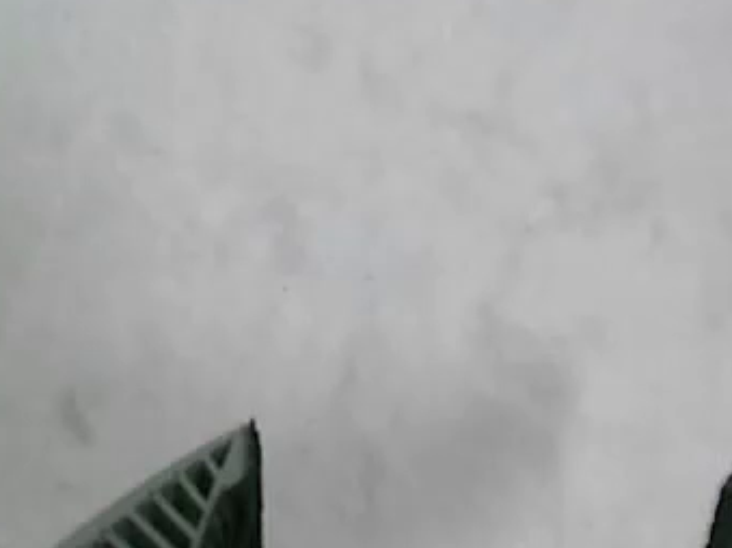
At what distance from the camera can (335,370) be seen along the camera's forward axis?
0.566ft

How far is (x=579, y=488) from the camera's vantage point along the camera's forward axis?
0.160m

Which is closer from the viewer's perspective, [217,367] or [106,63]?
[217,367]

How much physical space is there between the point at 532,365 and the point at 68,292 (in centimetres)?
8.9

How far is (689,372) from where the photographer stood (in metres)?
0.161

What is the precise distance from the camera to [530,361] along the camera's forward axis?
167 mm

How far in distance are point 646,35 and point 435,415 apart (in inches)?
3.10

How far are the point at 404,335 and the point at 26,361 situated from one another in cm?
7.3

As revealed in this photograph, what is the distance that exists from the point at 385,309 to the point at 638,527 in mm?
55

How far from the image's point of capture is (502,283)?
0.171 m

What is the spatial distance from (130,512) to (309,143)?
97 mm

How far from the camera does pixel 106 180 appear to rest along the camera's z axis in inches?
7.56

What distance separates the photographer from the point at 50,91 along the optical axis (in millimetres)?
200

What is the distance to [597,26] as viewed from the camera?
18.2cm

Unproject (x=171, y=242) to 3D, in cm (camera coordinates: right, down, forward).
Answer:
(-3.7, -0.6, 18.5)

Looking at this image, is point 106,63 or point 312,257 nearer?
point 312,257

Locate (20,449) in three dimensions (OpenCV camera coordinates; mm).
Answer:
(-65, 33, 180)

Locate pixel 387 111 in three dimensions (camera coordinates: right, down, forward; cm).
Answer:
(0.4, -3.1, 18.5)

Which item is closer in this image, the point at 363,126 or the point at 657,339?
the point at 657,339

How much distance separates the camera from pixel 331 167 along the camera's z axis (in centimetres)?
18.4

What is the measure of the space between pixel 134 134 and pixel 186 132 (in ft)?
0.036
